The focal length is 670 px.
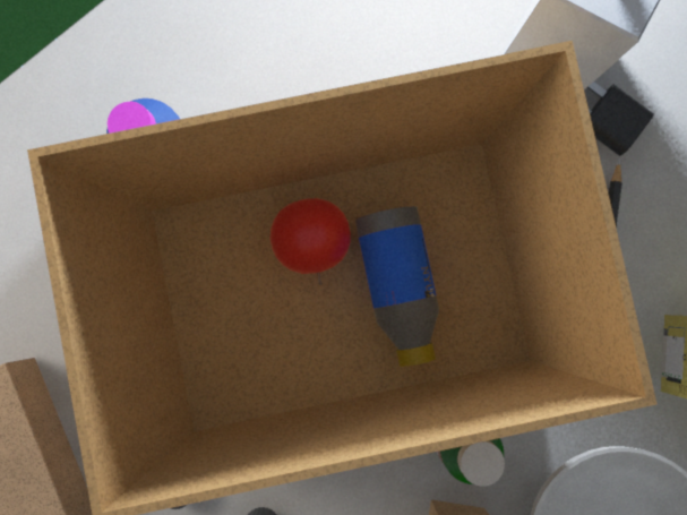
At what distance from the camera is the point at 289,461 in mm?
375

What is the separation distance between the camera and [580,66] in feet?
1.65

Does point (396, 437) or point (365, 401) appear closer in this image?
point (396, 437)

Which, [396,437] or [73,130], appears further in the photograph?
[73,130]

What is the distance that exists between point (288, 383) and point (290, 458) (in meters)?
0.19

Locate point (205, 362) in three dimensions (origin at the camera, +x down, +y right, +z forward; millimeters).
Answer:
(89, -117, 566)

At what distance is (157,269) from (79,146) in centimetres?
20.8

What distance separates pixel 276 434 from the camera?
468 mm

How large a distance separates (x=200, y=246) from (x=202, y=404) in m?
0.13

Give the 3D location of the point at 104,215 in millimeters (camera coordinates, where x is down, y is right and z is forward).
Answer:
(-28, -160, 448)

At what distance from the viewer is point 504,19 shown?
59.0 centimetres

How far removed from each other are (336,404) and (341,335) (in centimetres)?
5.8

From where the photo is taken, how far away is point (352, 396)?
0.56 metres

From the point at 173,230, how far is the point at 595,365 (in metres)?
0.35

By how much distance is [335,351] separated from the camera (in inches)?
22.33

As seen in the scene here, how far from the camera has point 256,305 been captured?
22.42 inches

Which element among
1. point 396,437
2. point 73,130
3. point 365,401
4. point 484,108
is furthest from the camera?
point 73,130

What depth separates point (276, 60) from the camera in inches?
23.09

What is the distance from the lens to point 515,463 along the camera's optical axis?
0.56 metres

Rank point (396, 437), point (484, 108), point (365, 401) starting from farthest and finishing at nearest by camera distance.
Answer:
point (365, 401), point (484, 108), point (396, 437)

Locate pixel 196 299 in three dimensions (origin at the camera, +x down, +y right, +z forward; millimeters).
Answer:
(36, -125, 570)

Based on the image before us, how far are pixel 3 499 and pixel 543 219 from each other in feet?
1.49
